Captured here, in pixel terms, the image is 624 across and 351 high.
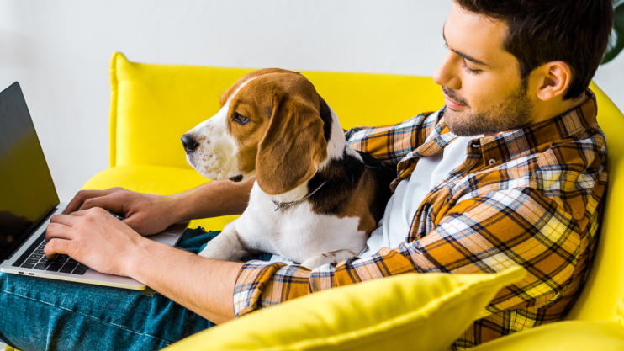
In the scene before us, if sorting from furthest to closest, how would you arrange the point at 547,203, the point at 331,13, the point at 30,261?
1. the point at 331,13
2. the point at 30,261
3. the point at 547,203

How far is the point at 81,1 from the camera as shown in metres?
2.91

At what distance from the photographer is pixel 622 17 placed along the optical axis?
8.20 feet

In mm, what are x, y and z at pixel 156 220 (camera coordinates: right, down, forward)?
(-311, 89, 1699)

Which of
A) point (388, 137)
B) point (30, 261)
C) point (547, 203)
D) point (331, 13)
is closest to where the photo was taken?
point (547, 203)

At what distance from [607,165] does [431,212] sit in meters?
0.33

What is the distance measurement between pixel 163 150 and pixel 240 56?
73cm

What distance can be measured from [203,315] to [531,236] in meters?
0.51

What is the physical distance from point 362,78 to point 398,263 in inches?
48.1

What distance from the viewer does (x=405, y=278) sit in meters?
0.91

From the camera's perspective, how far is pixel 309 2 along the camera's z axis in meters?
2.92

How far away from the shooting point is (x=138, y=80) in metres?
2.34

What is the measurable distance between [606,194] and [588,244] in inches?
4.7

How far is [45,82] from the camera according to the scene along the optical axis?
3005mm

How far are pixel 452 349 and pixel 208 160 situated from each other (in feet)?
1.79

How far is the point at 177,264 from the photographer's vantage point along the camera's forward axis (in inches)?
53.7

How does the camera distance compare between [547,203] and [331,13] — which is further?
[331,13]

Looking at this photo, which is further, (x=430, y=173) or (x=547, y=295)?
(x=430, y=173)

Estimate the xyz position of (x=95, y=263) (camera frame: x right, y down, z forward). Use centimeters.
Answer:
(-36, 15, 141)

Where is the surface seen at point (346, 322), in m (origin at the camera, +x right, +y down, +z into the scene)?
(0.03, 0.14, 0.84)

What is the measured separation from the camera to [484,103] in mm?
1336

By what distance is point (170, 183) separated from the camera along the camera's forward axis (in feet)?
7.22
